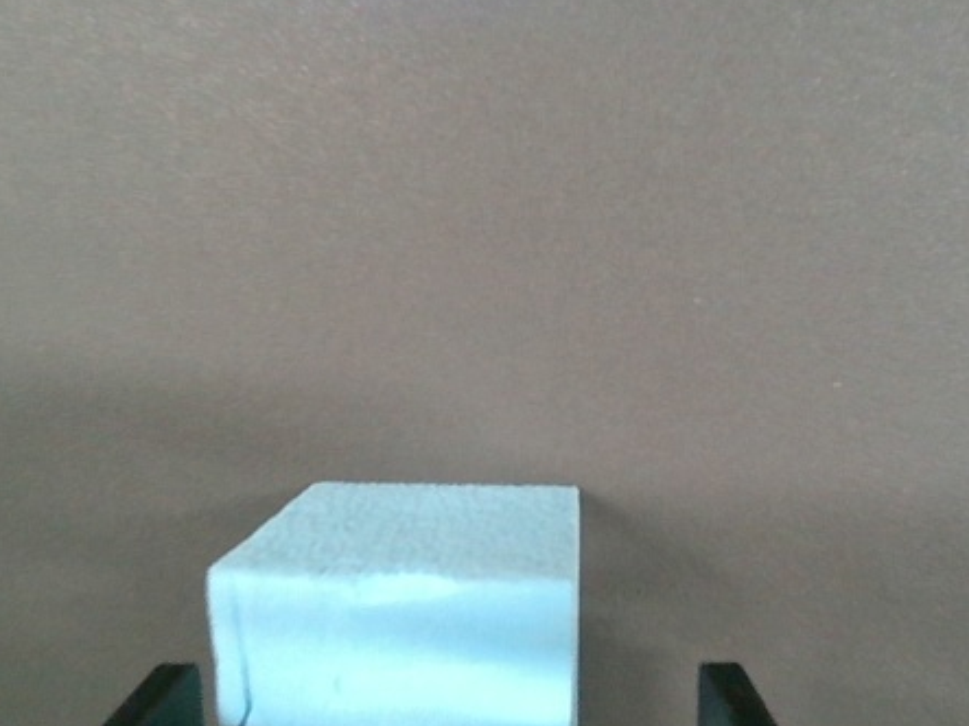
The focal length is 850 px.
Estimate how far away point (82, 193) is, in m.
0.187
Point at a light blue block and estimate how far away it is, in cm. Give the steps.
Location: (392, 622)
Opposite edges: (217, 699), (574, 699)
Size in the image = 574 - 217 = 357 px
Physical size ~ 5.6 cm
Distance = focal length * physical size / size in the image = 850 * 5.6 / 357 = 13.3 cm
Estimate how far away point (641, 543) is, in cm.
19.1
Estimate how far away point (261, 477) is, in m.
0.194
